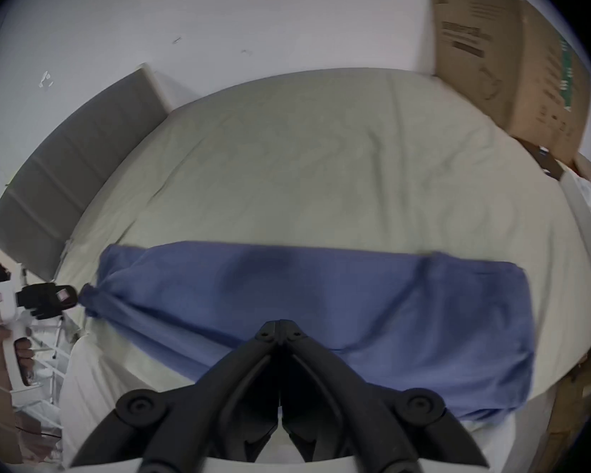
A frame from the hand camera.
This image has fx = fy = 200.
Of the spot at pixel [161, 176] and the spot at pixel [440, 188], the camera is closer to the spot at pixel [440, 188].
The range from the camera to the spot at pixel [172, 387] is 17cm.
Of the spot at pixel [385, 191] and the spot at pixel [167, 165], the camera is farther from the spot at pixel [167, 165].
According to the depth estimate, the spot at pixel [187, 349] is 18cm from the camera.
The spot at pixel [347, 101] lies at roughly 46cm from the camera.
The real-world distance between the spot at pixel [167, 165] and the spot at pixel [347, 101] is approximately 52cm.
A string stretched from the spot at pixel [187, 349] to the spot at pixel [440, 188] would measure 40cm.
